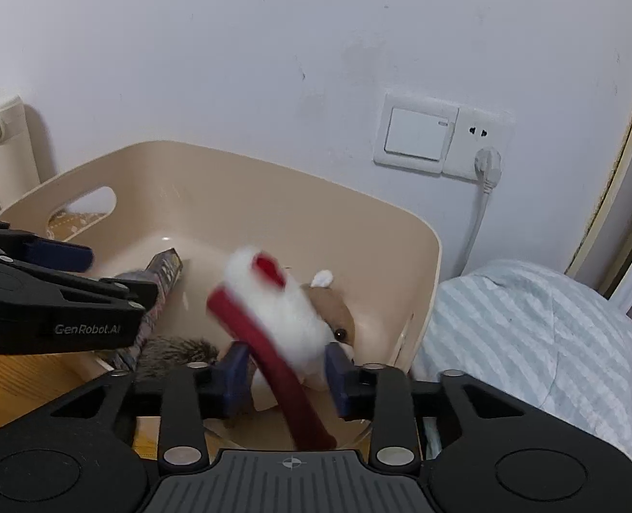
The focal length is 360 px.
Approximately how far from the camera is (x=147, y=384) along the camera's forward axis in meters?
0.081

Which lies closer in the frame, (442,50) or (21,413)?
(21,413)

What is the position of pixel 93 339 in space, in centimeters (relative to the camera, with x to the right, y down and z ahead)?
(-8.2, 3.0, 11.3)

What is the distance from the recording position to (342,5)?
0.295 metres

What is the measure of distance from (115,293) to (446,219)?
1.362ft

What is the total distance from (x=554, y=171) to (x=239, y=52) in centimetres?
42.7

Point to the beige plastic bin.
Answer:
(431, 257)

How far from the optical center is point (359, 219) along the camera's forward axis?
0.272 meters

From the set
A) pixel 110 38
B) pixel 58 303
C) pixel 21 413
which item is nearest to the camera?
pixel 58 303

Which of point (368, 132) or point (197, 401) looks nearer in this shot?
point (197, 401)

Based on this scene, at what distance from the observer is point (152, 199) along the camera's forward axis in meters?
0.344

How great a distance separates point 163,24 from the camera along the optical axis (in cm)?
29.1

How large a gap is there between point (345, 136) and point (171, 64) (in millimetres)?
206

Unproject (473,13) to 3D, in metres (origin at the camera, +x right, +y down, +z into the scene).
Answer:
(0.174, -0.260, 0.295)

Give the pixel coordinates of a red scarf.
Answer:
(269, 363)

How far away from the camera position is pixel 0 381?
20.3cm

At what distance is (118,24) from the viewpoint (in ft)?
0.920

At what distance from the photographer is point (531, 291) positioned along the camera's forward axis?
33.4cm

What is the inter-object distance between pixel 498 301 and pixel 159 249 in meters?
0.365
